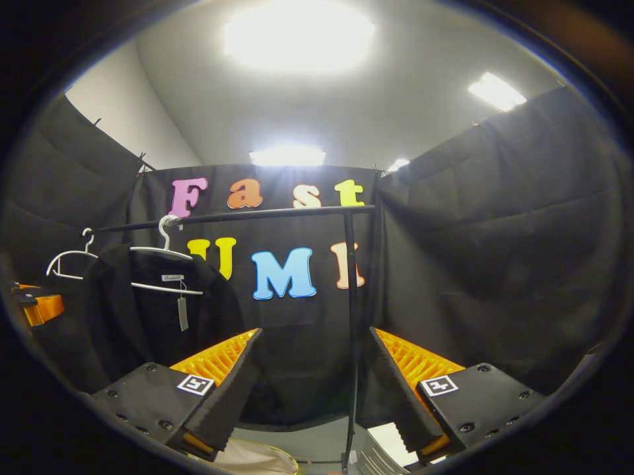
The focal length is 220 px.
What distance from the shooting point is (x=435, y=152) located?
2.804 ft

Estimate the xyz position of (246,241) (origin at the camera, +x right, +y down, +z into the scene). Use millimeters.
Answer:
(-385, 21, 1097)

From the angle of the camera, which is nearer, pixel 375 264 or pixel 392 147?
pixel 375 264

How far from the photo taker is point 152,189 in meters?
1.064

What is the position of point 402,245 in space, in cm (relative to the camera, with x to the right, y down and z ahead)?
(44.9, 4.7, 104.0)

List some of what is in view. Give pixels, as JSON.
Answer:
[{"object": "jacket", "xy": [158, 317]}]

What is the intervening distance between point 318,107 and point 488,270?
99.30 inches

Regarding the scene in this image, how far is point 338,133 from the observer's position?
2.597 metres

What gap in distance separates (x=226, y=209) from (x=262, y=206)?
21.6cm

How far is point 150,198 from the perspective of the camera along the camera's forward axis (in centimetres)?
104.2

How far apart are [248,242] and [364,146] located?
2667 millimetres

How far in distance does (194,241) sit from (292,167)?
2.698ft

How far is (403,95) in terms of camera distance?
5.850ft

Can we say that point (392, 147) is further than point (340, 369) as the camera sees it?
Yes

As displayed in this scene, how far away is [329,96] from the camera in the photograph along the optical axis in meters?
1.901

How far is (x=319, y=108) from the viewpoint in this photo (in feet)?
6.888

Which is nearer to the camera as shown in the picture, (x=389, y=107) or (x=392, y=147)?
(x=389, y=107)

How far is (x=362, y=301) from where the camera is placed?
1046 mm
